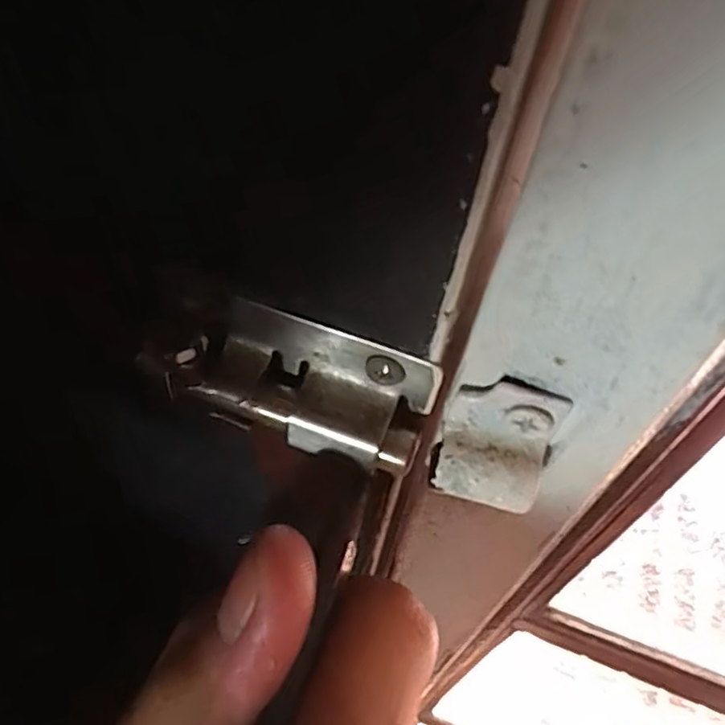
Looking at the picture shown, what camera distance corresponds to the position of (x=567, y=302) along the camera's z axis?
77 millimetres

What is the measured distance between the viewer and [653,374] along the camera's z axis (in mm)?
81

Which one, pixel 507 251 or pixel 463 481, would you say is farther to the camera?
pixel 463 481

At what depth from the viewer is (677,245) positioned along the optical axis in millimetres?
65

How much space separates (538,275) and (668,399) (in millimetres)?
26

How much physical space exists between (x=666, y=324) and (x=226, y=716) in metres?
0.079

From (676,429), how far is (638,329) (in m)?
0.036

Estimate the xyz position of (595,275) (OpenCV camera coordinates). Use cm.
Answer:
(2.6, -1.0, 7.2)

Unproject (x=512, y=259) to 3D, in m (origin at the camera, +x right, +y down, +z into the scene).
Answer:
(0.018, -0.012, 0.075)

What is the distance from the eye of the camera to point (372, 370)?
0.098 metres

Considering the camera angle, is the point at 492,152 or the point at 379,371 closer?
the point at 492,152

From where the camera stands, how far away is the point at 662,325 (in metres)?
0.075

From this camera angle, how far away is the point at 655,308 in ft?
0.240

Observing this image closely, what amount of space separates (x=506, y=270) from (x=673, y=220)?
0.062 ft

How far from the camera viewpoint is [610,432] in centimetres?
9.3

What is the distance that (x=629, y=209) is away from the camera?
65 millimetres

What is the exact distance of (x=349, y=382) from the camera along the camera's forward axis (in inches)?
3.99

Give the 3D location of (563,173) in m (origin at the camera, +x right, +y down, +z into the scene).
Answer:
(0.020, -0.019, 0.064)
